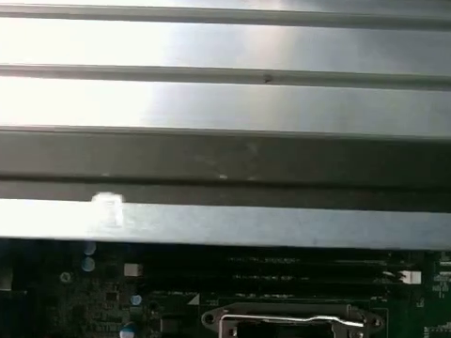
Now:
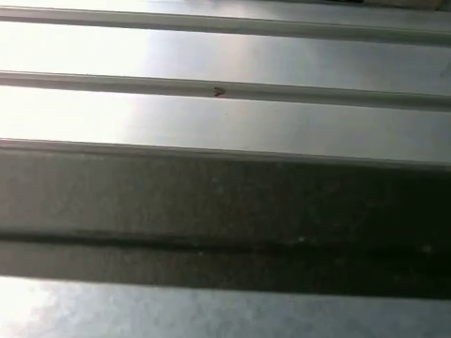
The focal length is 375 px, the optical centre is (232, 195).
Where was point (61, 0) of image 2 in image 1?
out of view
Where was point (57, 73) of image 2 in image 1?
[123, 66]
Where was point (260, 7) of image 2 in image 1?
[303, 0]
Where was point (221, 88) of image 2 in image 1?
[269, 76]
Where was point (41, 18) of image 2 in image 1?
[104, 15]
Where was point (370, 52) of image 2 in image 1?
[404, 39]
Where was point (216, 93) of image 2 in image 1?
[265, 80]
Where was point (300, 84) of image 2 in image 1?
[341, 70]
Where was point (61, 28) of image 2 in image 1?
[124, 24]
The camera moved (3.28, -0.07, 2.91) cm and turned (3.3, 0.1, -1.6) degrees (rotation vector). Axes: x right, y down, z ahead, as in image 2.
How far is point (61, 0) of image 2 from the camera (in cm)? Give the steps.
In image 1: out of view, so can't triangulate
Estimated depth ~ 22.1 cm
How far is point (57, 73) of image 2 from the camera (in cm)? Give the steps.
In image 1: (123, 66)
Lens distortion: small
Corrected for the turn = (123, 66) rotated by (-3.3, -0.1, 1.6) degrees = (128, 87)
Parallax in x = 128 - 57 = 71 px
Pixels from centre = 128 - 232 = -104 px
Depth = (focal length * move right - pixels from centre * move ahead) / parallax = (375 * 3.28 - (-104) * 2.91) / 71 = (1230 - (-302.64)) / 71 = 1532.64 / 71 = 21.6 cm
